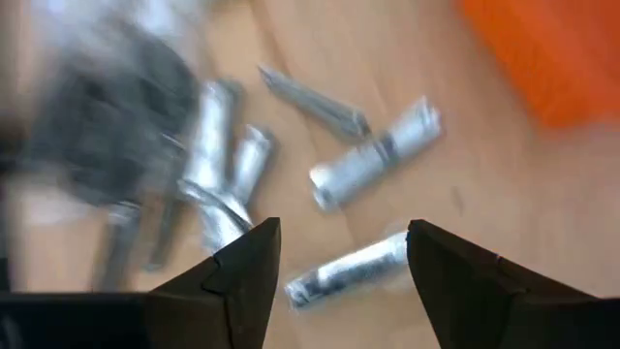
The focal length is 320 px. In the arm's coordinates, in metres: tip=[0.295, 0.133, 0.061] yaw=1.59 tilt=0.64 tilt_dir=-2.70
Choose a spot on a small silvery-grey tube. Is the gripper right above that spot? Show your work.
Small silvery-grey tube: at (345, 269)
Spot straight below the gripper: (365, 235)
Error right in the picture ≈ -0.010 m
Error up in the picture ≈ -0.018 m
Picture right, in the arm's axes = (cos(yaw), sin(yaw)) = (cos(1.59), sin(1.59)) = (-0.019, 1.000)
Picture up, in the arm's axes = (-sin(yaw), cos(yaw)) = (-1.000, -0.019)
Move = error right × picture right + error up × picture up = -0.010 × (-0.019, 1.000) + (-0.018) × (-1.000, -0.019) = (0.018, -0.010) m
New position = tip + move = (0.295, 0.133) + (0.018, -0.010) = (0.313, 0.123) m
Distance to move = √(0.018² + (-0.010)²) = 0.021 m
Lined up (within 0.02 m)? 0.021 ≥ 0.02, so no
